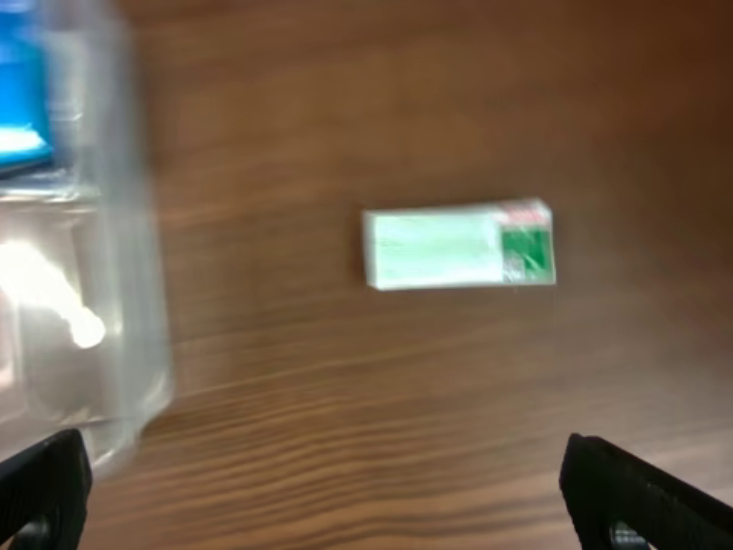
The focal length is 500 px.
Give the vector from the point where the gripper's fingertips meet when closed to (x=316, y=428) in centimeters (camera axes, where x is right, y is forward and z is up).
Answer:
(-3.0, 26.1, -7.6)

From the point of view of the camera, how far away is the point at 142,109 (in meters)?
0.359

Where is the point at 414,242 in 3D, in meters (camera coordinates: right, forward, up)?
(0.033, 0.352, 0.023)

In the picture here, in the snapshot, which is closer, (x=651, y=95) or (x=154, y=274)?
(x=154, y=274)

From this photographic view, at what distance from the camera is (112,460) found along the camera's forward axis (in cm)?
34.8

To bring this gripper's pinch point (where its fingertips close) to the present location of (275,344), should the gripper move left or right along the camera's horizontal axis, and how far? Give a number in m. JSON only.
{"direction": "left", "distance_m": 0.060}

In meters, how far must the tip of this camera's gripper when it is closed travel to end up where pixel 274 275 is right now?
0.273

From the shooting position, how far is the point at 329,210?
0.363m

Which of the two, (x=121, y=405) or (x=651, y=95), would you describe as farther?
(x=651, y=95)

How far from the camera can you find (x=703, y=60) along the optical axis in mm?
383

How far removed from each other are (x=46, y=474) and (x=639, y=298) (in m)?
0.387

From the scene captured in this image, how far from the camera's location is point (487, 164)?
370mm

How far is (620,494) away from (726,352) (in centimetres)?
36.9

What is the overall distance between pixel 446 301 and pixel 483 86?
16.3 centimetres

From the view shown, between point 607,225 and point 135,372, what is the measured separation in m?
0.362

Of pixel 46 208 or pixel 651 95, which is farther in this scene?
pixel 651 95

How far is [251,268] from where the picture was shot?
358mm

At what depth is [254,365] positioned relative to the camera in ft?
1.166

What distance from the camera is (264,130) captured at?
1.192 ft

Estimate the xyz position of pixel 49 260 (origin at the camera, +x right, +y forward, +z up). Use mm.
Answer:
(-234, 351, 11)

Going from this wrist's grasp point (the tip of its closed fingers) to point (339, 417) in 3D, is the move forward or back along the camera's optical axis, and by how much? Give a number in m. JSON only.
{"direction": "forward", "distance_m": 0.263}

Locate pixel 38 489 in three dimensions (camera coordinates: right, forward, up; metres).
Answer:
(-0.052, 0.075, -0.034)

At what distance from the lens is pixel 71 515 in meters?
0.086

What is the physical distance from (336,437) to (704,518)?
311 mm

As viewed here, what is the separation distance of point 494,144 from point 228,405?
27.3cm
